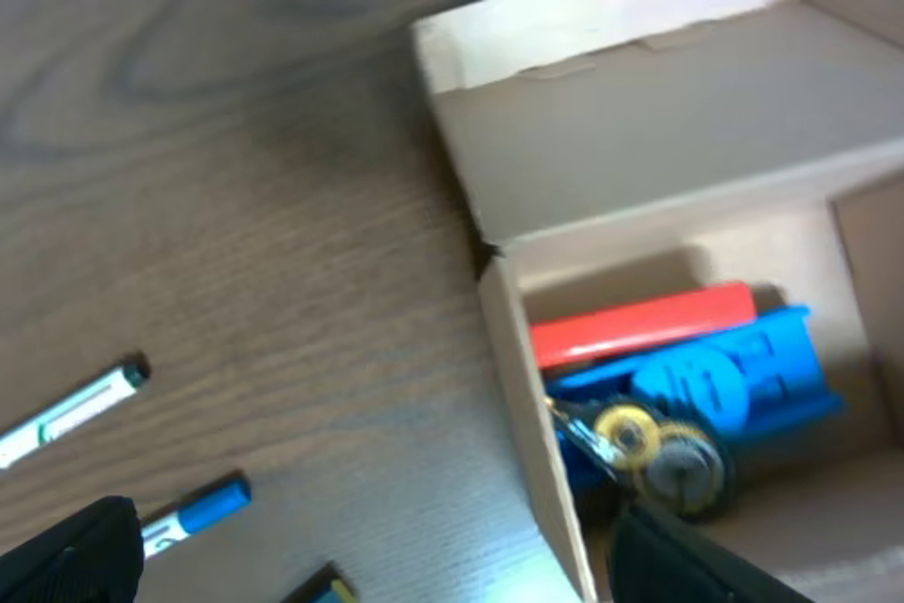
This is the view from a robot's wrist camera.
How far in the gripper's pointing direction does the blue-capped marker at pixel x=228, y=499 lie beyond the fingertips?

16.7 centimeters.

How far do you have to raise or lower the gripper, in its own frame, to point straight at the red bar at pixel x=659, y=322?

Down 4.7 centimeters.

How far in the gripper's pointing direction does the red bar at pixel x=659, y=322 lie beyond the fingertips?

17.5 centimeters.

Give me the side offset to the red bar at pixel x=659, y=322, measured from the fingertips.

Right 13.6 centimeters.

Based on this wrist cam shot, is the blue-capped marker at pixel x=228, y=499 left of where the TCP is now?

Yes.

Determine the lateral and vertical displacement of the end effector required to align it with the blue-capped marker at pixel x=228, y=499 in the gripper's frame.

Left 7.5 centimeters; down 14.9 centimeters.

